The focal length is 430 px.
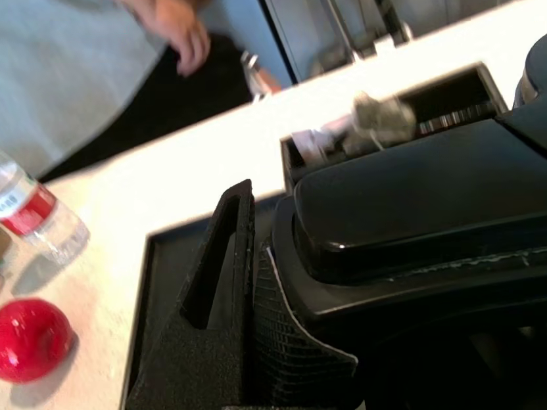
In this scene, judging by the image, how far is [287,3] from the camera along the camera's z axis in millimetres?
1655

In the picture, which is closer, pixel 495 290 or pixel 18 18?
pixel 495 290

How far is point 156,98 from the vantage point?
0.73 meters

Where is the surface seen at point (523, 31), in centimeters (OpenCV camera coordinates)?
(27.3, -18.9, 47.9)

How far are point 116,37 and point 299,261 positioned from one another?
27.13 inches

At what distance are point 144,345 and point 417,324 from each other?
14.70 inches

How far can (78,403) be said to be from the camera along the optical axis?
1.247 feet

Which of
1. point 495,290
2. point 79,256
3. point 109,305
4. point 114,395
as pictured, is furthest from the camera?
point 79,256

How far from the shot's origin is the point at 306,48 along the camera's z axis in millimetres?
1794

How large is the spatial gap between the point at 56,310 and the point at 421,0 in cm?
159.2

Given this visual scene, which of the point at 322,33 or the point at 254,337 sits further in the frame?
the point at 322,33

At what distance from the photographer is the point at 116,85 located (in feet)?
2.25

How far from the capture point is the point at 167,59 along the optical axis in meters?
0.73

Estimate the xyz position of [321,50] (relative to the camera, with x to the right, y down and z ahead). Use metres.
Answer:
(0.194, -0.640, 1.798)

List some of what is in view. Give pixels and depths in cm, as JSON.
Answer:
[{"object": "apple", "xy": [25, 340], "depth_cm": 37.7}]

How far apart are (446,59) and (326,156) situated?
0.24 meters

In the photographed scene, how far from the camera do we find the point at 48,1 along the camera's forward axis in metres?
0.59

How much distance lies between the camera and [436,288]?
2.50 inches
